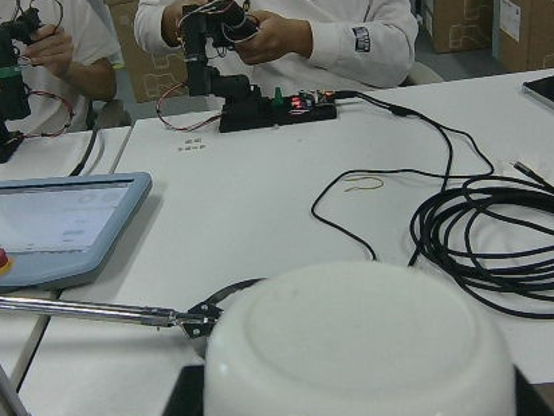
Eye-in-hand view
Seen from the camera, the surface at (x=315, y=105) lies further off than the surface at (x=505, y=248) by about 32.9 cm.
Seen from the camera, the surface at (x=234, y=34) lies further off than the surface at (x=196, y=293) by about 32.4 cm.
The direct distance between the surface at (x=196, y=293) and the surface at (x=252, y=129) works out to 38.1 cm.
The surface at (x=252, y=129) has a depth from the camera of 102.8 cm.
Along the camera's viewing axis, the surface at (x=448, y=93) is 103.4 cm out.
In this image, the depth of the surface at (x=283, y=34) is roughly 114.9 cm.
